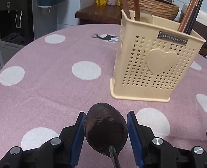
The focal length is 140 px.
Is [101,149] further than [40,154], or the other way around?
[101,149]

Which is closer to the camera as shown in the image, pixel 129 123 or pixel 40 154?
pixel 40 154

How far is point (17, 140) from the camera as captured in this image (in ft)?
0.576

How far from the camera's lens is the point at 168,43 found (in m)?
0.184

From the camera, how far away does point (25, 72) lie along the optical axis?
0.290 m

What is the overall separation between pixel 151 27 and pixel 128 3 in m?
0.605

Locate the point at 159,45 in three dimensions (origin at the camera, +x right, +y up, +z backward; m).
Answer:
(0.083, 0.057, -0.189)

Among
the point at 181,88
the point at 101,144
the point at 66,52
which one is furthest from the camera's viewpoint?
the point at 66,52

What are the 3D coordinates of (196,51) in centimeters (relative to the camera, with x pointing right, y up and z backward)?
(15.5, 5.3, -19.1)

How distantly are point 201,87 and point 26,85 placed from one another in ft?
1.485

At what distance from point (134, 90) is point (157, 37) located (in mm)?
114

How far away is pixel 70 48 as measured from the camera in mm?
386

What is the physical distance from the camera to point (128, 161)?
0.594 feet

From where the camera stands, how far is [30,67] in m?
0.306

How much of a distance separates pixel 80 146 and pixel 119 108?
0.170 meters

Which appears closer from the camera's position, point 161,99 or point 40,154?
point 40,154

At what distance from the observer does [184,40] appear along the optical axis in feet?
0.584

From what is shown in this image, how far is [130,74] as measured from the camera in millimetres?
235

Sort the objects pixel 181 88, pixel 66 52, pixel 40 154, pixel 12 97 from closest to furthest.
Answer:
pixel 40 154 < pixel 12 97 < pixel 181 88 < pixel 66 52

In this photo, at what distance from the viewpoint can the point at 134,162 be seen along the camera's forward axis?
180 millimetres

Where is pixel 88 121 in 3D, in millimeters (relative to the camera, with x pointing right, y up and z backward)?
(-12, -29, -105)

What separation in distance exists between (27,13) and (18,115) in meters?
0.566

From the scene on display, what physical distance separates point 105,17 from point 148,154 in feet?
2.374
